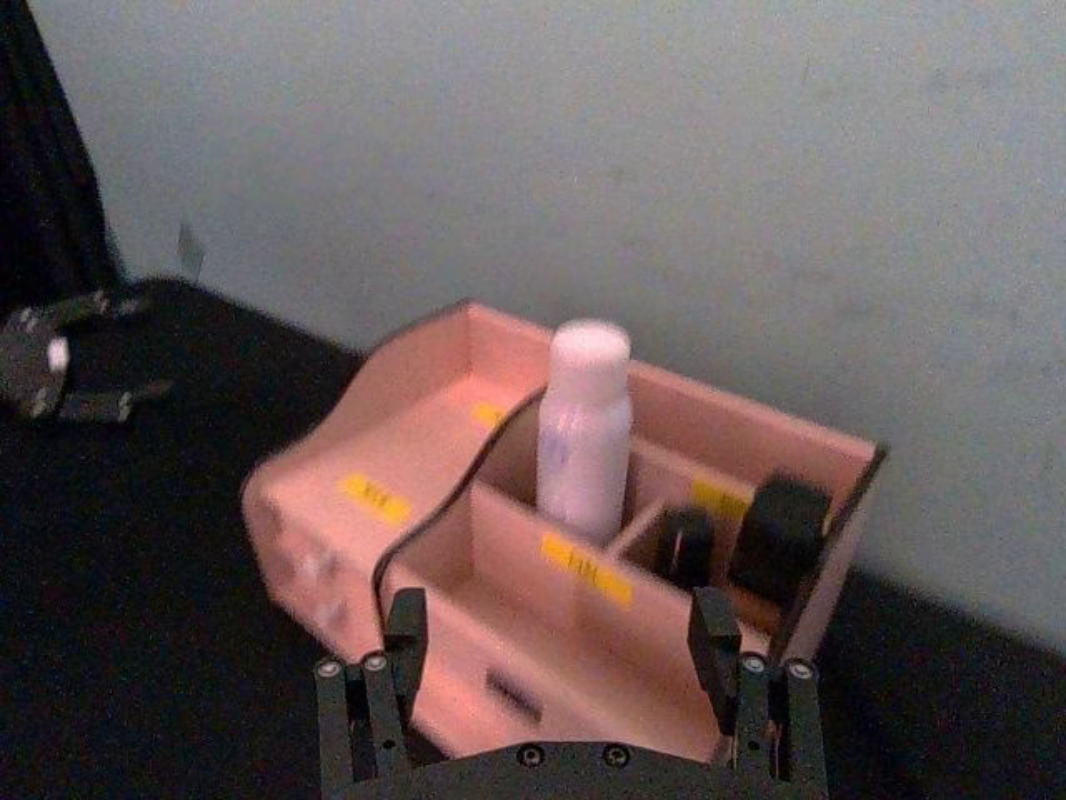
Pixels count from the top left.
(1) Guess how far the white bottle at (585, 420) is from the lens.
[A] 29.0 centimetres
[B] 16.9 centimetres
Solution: [A]
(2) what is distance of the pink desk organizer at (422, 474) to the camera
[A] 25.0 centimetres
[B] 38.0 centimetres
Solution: [B]
